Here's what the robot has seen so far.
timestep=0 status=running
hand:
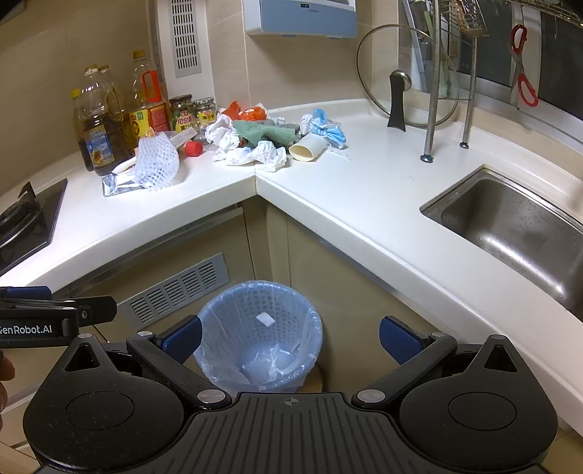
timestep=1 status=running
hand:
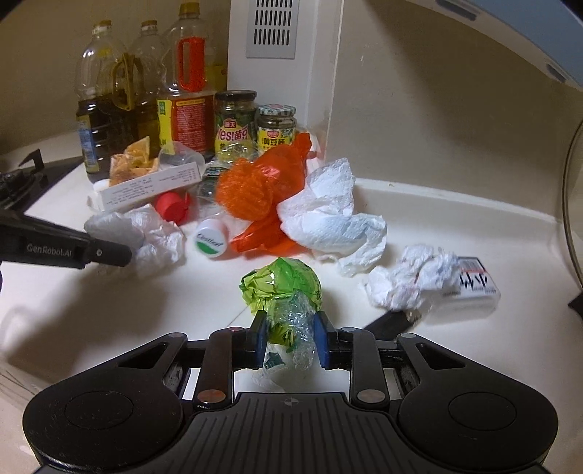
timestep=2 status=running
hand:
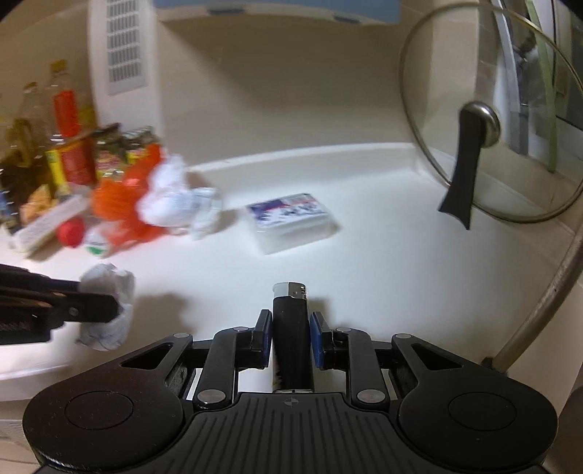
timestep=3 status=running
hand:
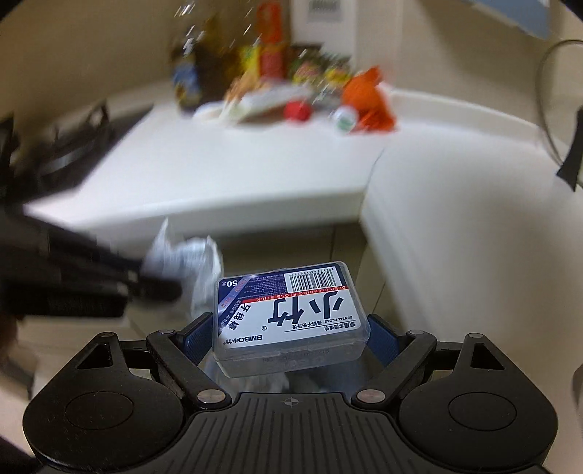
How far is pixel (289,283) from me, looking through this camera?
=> 14.1 centimeters
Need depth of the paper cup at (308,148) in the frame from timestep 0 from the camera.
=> 47.0 centimeters
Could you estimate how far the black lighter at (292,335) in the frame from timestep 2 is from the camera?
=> 13.7 centimeters
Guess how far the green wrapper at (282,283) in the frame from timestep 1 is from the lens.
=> 14.6 centimeters
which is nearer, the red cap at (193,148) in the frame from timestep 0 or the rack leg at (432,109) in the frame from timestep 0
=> the rack leg
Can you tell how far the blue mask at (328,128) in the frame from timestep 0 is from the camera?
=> 50.7 centimeters
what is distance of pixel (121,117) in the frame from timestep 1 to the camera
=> 34.0 centimeters
